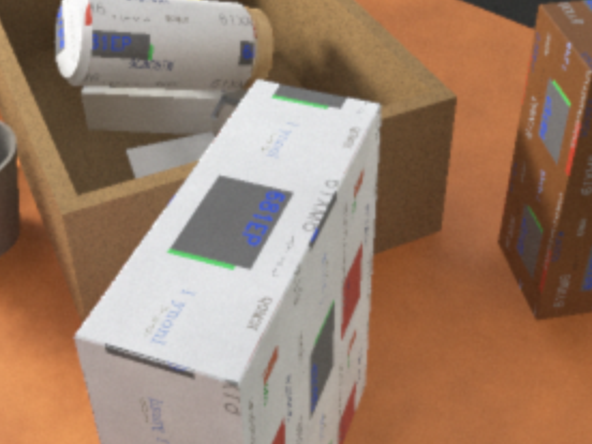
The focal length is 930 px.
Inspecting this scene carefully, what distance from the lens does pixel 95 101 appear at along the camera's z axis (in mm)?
749

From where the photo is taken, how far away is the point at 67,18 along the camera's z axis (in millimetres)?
654

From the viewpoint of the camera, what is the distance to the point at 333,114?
1.402 feet

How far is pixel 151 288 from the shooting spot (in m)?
0.348

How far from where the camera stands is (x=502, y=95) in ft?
2.639
